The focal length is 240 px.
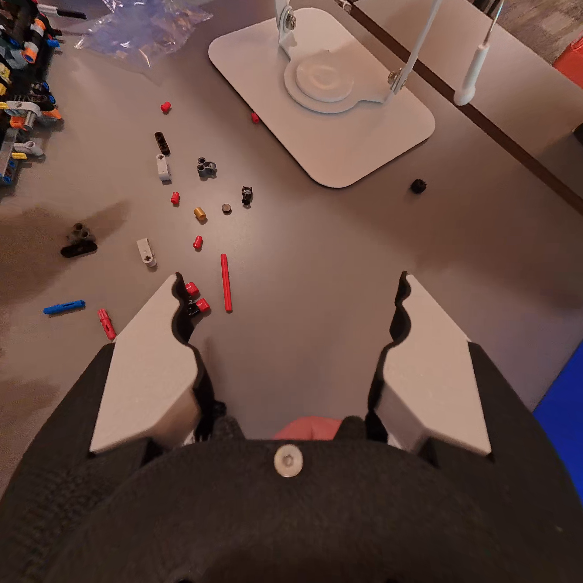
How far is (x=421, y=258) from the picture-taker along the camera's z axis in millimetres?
223

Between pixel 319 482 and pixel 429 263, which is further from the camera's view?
pixel 429 263

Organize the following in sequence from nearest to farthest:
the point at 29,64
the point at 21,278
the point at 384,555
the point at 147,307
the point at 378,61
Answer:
the point at 384,555, the point at 147,307, the point at 21,278, the point at 29,64, the point at 378,61

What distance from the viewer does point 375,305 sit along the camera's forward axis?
0.207 meters

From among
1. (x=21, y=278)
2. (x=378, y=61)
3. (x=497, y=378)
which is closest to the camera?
(x=497, y=378)

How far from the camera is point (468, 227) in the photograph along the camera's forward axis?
23.8 centimetres

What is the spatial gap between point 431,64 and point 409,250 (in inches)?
10.25

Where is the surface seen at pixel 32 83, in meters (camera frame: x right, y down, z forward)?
(-0.235, -0.189, 0.222)

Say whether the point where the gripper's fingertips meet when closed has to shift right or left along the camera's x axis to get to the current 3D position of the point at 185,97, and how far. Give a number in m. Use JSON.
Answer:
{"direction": "left", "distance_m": 0.108}

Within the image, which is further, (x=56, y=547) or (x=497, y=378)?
(x=497, y=378)

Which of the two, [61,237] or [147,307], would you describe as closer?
[147,307]

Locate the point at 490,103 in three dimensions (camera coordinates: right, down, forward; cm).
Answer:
(23.8, -22.5, 29.2)

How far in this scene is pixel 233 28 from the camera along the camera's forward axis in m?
0.282

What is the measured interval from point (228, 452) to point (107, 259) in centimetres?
20.5

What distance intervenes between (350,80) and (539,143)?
22.9cm

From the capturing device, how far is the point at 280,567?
0.123ft

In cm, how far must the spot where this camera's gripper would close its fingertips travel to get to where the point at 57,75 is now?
31.2

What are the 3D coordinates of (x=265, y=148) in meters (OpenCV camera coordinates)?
(-0.026, -0.141, 0.240)

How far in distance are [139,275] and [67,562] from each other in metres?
0.186

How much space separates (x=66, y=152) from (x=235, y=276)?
7.41 inches

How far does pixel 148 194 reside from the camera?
8.41 inches

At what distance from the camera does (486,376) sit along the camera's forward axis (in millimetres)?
71

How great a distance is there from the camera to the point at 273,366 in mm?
184

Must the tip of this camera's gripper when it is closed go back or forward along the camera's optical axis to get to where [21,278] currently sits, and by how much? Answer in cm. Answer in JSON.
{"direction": "forward", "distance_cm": 3.1}

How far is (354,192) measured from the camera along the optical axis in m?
0.236

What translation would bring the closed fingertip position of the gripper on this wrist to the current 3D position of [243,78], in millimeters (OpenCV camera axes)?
(-51, -210, 106)

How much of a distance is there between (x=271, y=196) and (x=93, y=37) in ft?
0.841
